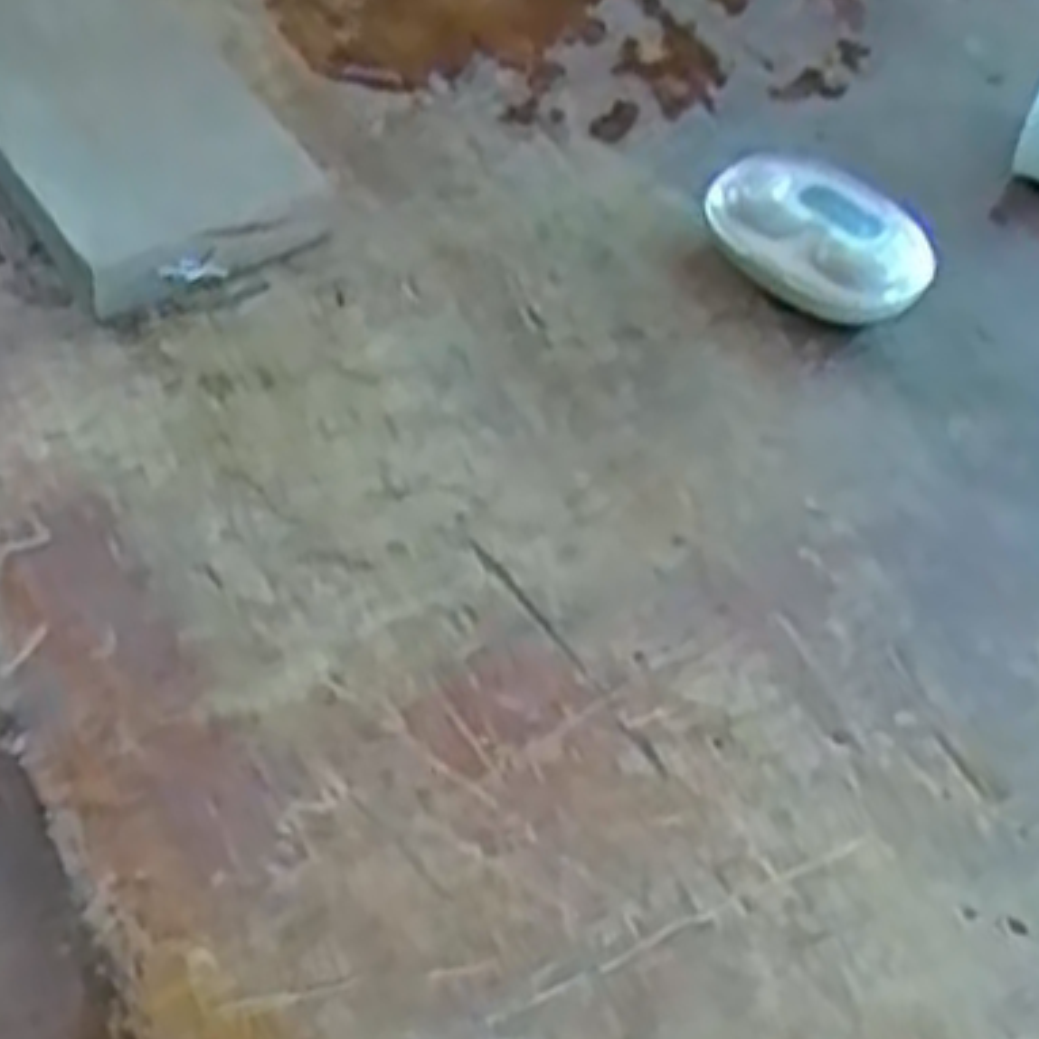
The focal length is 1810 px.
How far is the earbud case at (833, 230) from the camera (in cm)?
47.9
